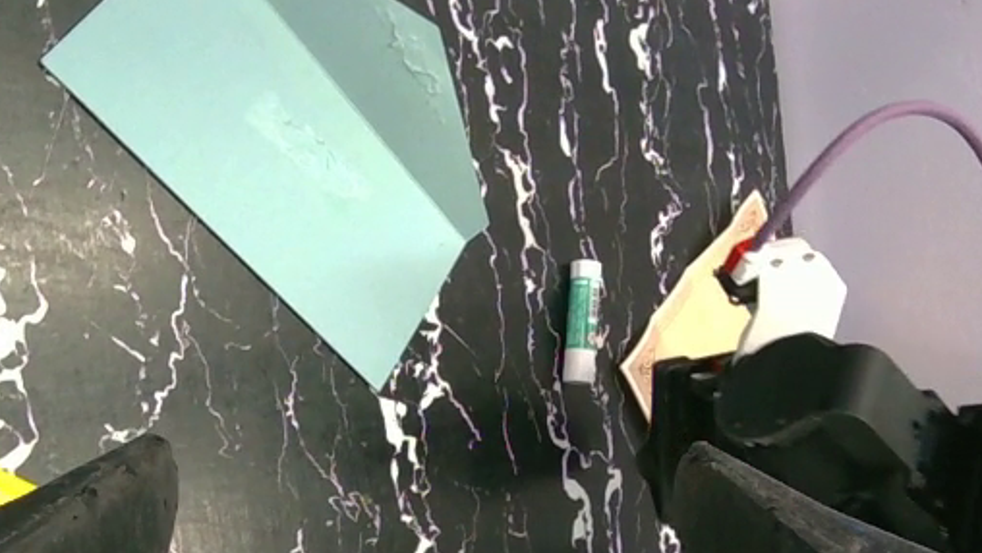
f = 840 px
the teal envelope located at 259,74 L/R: left
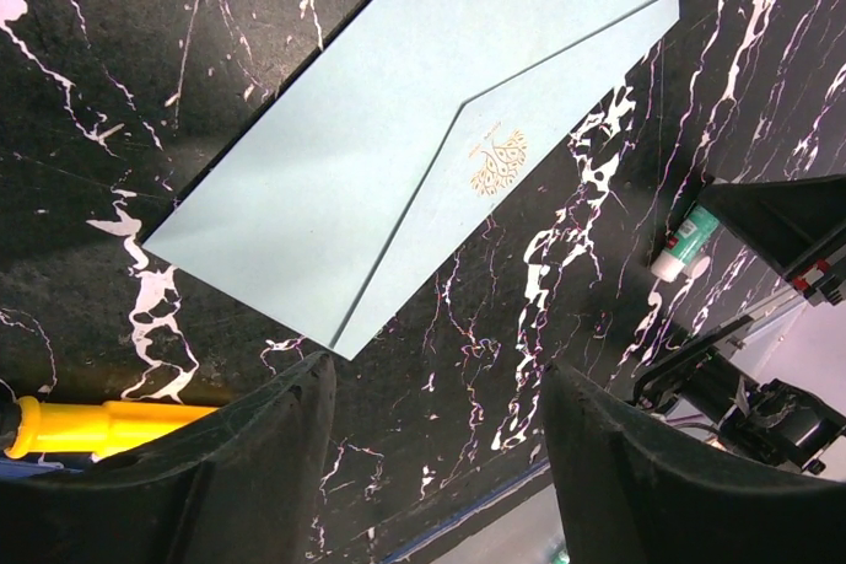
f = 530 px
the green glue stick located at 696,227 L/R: right
